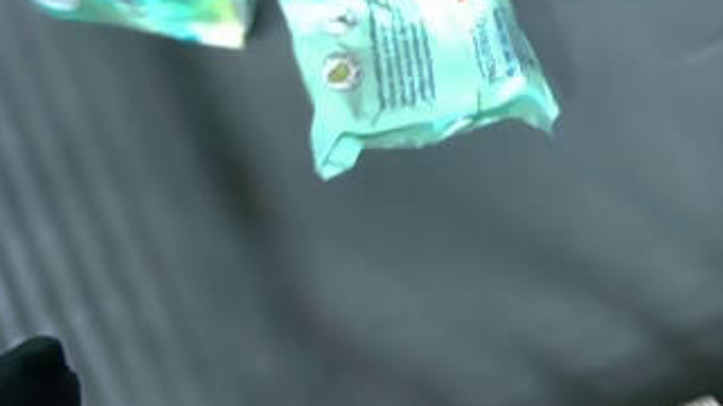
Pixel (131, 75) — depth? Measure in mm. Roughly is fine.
About 254 mm.
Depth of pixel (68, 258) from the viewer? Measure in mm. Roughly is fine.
About 263 mm.
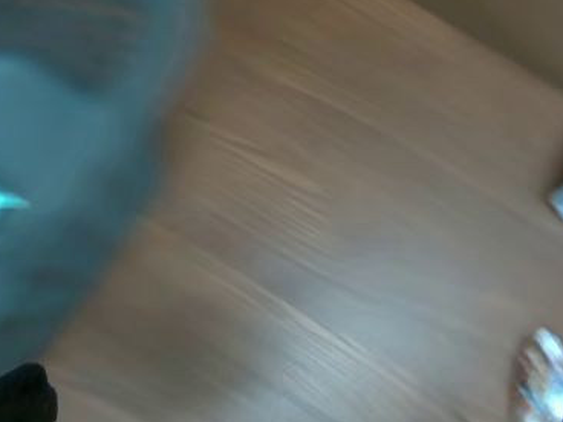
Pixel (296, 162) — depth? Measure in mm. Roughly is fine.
About 524 mm.
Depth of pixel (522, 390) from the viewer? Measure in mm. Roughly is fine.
About 490 mm.
